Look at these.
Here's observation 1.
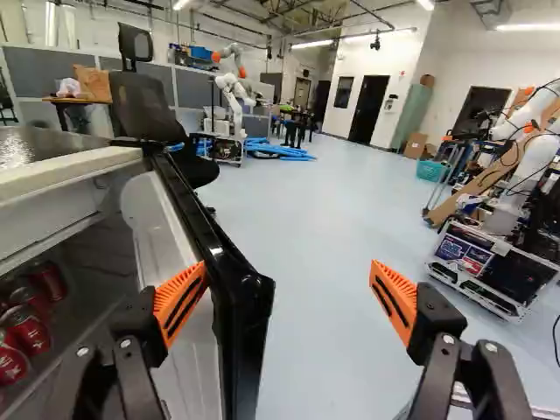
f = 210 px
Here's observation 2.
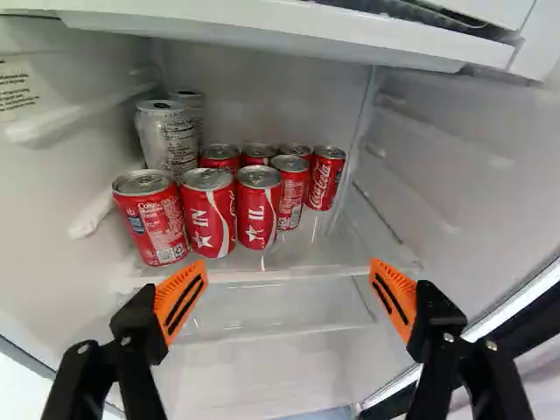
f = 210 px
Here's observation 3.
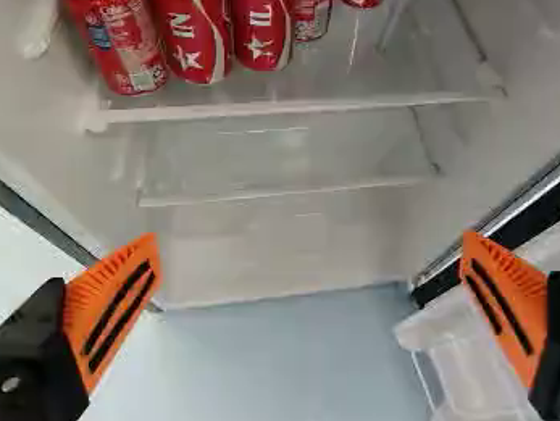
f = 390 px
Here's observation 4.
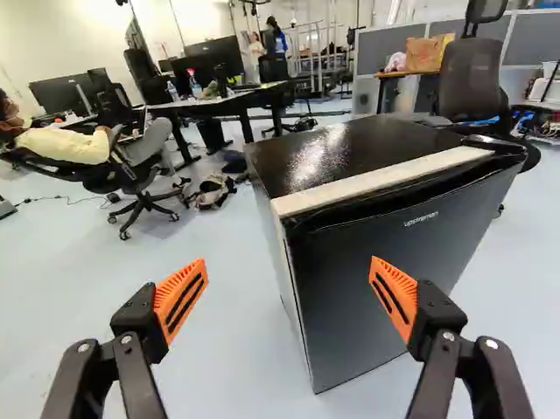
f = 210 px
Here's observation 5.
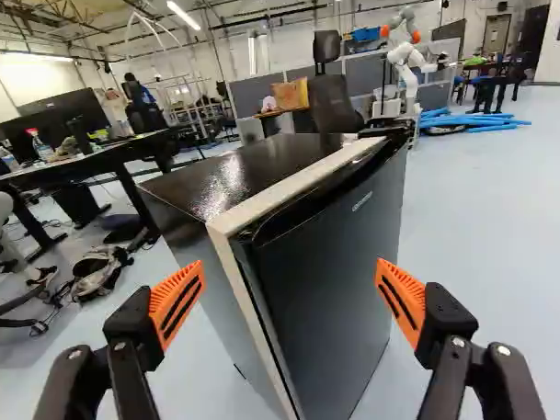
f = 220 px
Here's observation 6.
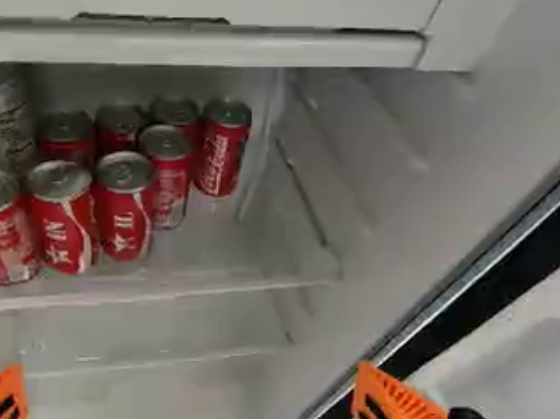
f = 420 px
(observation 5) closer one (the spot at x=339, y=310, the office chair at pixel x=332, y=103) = The spot at x=339, y=310
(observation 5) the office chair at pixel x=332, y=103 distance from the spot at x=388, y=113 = 1.62 m
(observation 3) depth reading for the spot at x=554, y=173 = 0.32 m
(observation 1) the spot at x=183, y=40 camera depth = 6.24 m
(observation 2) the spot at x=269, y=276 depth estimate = 0.26 m
